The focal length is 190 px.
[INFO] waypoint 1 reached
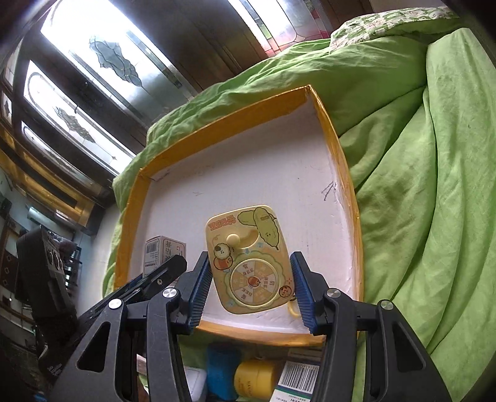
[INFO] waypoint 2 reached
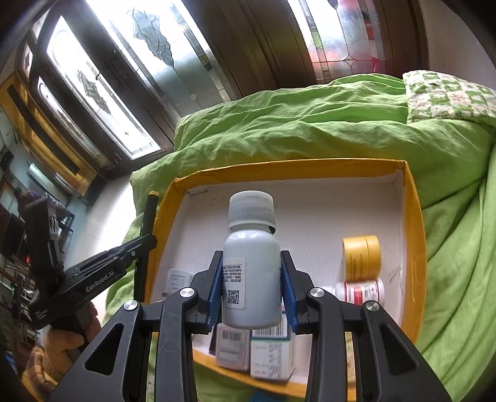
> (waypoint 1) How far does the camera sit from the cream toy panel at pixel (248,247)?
Roughly 103 millimetres from the viewpoint.
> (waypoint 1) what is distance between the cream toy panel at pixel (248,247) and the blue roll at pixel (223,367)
~132 millimetres
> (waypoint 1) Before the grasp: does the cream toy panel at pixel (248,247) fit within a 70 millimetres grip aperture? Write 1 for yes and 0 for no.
1
